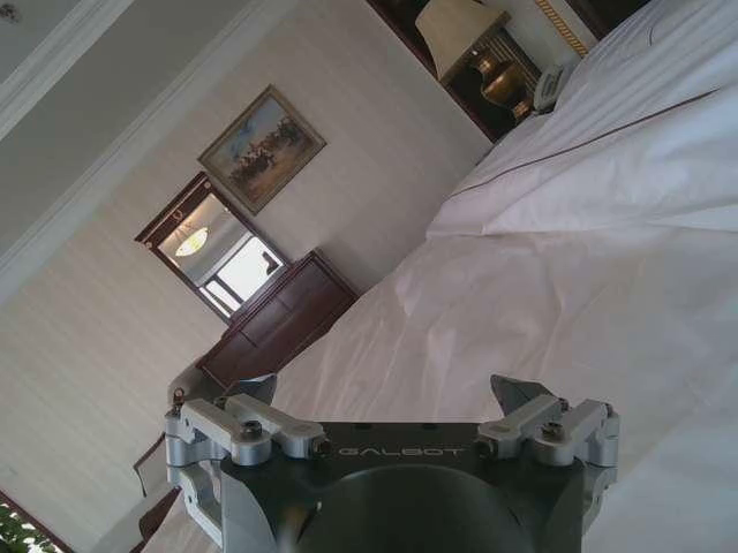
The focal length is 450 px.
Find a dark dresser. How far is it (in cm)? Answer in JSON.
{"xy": [298, 305], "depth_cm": 315.6}
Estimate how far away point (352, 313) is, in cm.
150.4
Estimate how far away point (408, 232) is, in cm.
361.6
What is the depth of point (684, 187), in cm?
42.4
